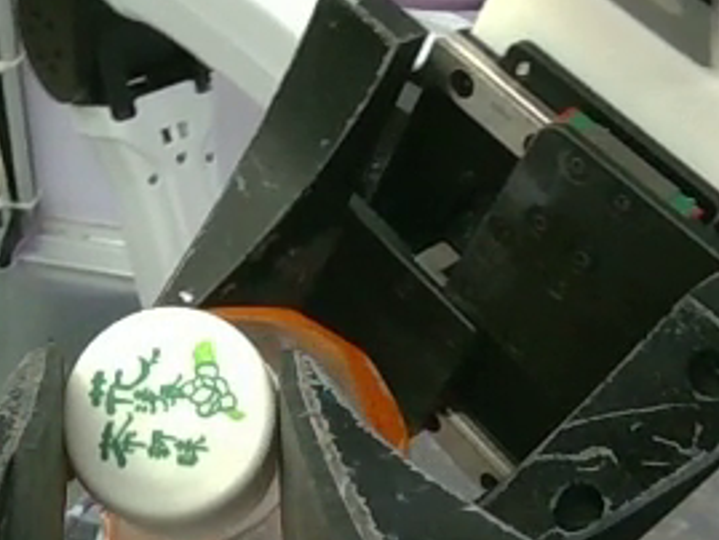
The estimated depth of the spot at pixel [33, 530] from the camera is 85 millimetres.
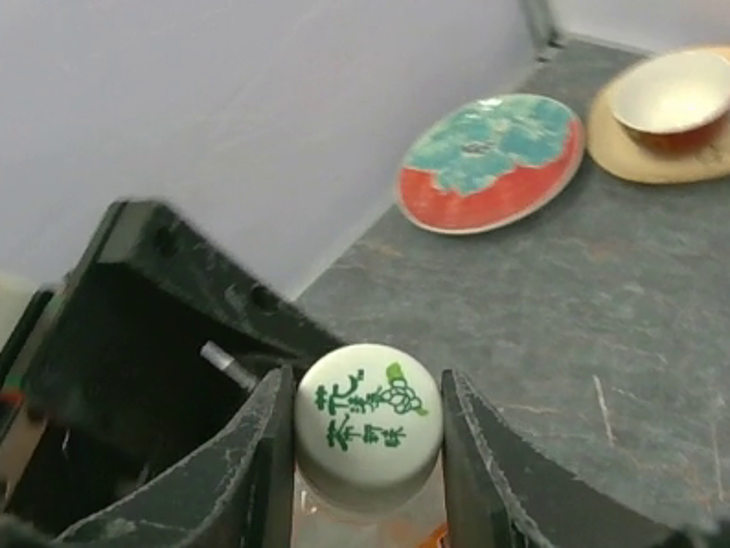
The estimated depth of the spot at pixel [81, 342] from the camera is 186 millimetres.
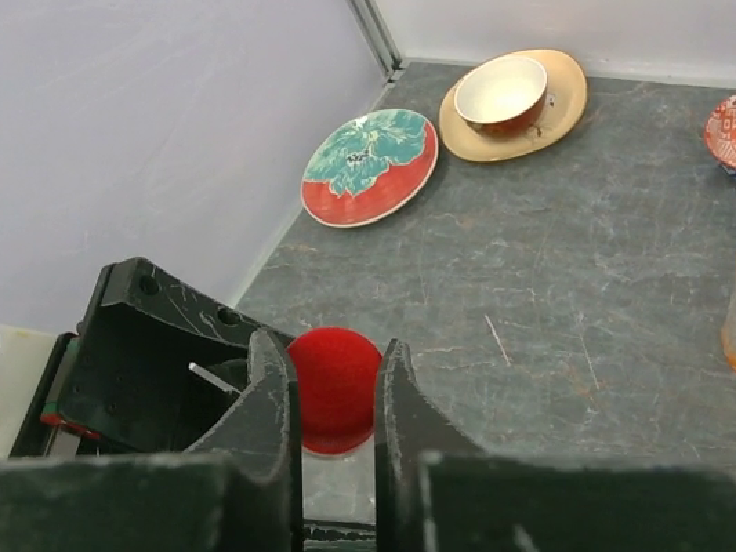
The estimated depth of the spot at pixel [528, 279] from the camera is 613 millimetres.
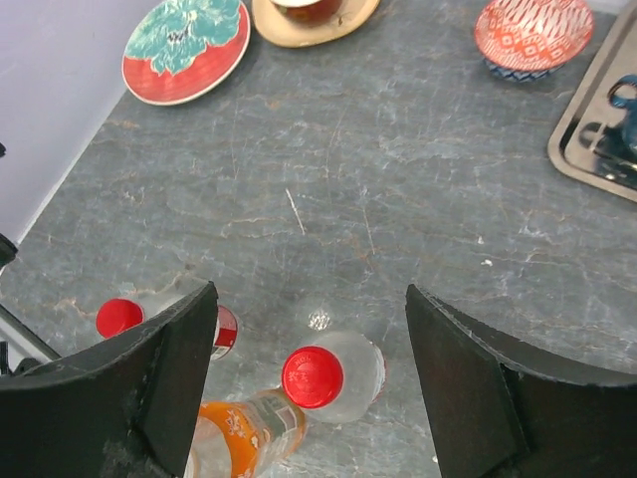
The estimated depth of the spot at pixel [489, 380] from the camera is 79 millimetres.
